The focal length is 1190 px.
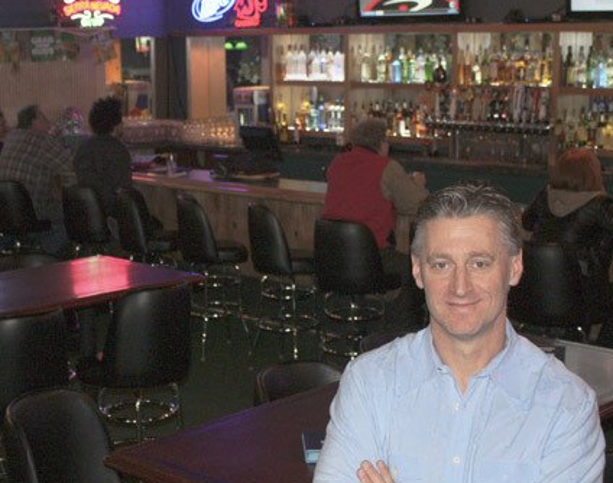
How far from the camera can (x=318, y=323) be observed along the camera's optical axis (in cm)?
745

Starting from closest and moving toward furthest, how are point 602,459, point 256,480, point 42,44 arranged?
1. point 602,459
2. point 256,480
3. point 42,44

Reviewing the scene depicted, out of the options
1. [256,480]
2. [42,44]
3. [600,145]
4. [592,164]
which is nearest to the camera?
[256,480]

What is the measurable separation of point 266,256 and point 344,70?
191 inches

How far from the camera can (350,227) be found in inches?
254

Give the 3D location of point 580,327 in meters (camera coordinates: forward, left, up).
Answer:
(5.90, -1.36, -0.43)

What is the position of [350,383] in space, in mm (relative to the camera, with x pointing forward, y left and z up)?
(2257, -84, -270)

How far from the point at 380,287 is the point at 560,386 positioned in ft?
14.3

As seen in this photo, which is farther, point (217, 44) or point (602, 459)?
point (217, 44)

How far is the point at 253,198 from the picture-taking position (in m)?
8.75

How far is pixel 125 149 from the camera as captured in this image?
842 cm

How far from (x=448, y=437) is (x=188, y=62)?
1155 cm

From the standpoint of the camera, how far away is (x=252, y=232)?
22.9ft

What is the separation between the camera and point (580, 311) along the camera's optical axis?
18.9ft

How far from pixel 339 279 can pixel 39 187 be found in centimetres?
311

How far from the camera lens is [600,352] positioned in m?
4.23

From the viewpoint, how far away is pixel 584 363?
4.06m

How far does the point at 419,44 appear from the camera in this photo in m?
11.1

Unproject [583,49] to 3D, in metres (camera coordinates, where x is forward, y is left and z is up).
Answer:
(9.79, -2.25, 1.56)

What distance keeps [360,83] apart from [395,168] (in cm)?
464

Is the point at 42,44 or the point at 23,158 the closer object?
the point at 23,158

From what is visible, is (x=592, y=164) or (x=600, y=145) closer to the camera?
(x=592, y=164)

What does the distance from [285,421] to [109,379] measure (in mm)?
1758
